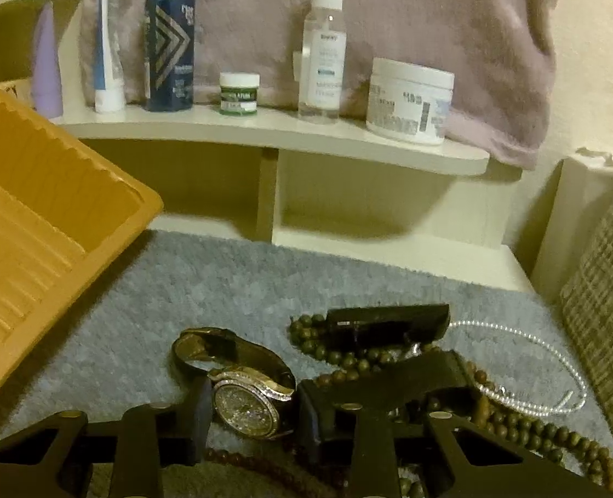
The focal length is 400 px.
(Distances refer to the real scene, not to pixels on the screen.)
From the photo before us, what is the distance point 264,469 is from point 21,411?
0.399ft

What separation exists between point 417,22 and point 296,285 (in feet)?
0.78

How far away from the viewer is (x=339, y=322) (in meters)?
0.21

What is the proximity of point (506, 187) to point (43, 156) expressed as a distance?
403 millimetres

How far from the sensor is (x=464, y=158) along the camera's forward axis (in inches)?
10.74

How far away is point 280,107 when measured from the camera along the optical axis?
1.119ft

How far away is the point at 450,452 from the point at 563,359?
224 mm

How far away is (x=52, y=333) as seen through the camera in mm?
203

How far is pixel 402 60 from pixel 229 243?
20.8cm

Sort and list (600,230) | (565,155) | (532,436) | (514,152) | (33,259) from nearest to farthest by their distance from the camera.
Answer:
(532,436)
(33,259)
(600,230)
(514,152)
(565,155)

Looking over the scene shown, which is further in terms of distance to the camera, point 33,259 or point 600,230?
point 600,230

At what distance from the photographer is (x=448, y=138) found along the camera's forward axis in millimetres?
327

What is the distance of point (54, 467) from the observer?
2.14 inches

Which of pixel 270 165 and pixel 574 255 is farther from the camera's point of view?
pixel 574 255

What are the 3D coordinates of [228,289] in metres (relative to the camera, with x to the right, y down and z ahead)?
(-0.051, 0.026, 0.264)

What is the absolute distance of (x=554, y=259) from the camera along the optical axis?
373 millimetres

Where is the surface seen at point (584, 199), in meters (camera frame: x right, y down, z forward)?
(0.270, -0.054, 0.328)

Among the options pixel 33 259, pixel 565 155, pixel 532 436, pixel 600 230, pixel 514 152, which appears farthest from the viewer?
pixel 565 155

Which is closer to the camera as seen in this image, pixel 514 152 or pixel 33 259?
pixel 33 259

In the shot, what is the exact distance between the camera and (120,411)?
16.7 cm

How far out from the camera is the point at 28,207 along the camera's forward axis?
0.871 ft

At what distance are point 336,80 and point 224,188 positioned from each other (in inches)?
5.98

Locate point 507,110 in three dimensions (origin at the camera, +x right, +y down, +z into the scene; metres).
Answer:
(0.178, -0.123, 0.314)
